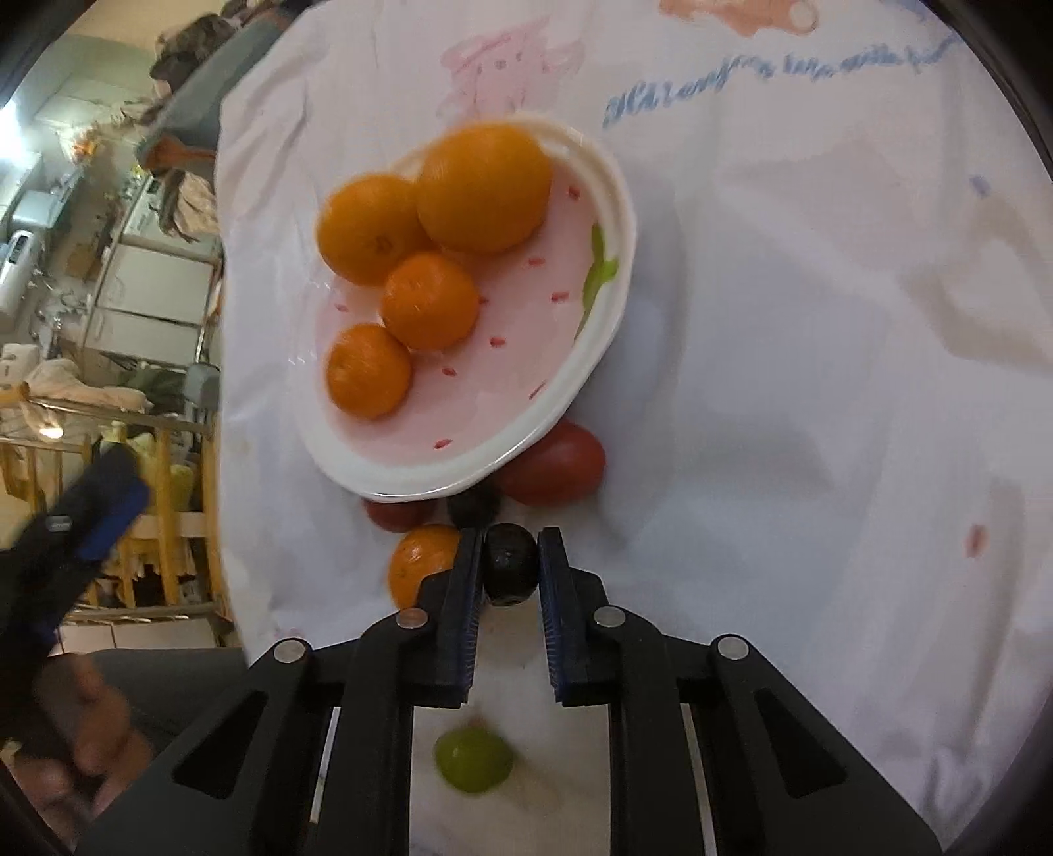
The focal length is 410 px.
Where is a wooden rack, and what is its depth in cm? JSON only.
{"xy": [171, 527], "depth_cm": 106.5}
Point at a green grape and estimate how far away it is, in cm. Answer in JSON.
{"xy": [471, 757], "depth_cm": 11.9}
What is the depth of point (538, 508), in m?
0.151
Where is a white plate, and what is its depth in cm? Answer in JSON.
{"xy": [526, 428], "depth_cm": 13.2}
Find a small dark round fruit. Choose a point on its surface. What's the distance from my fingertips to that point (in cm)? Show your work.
Where the fingertips would meet: at (514, 550), depth ≈ 12.9 cm
Small dark round fruit: at (508, 571), depth ≈ 10.6 cm
Ahead = object depth - fingertip depth = 10.6 - 12.9 = -2.3 cm
Right of the fingertips ≈ -0.2 cm
Down from the fingertips ≈ 0.0 cm
Straight-line distance = √(ahead² + right² + down²) = √((-2.3)² + (-0.2)² + 0.0²) = 2.3 cm
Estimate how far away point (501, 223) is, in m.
0.146
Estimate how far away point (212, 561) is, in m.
1.146
